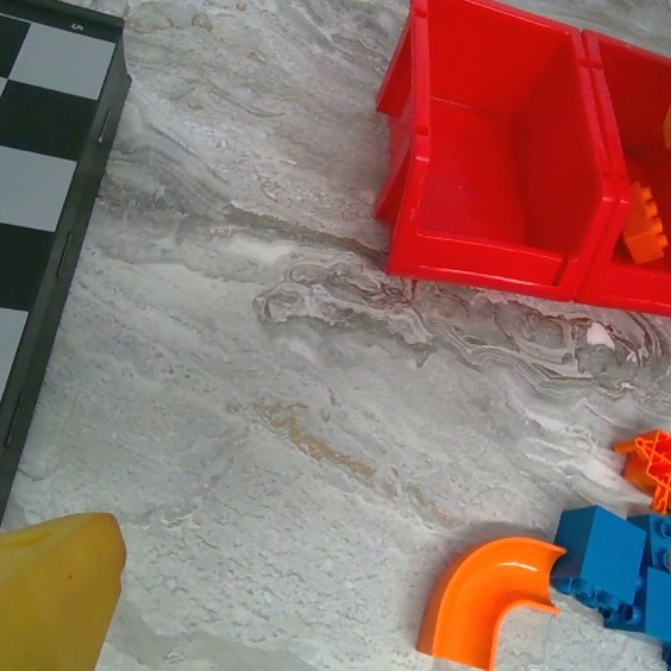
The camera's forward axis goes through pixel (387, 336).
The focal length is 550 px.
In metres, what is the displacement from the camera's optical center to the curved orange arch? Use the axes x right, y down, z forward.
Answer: [0.058, 0.120, 0.275]
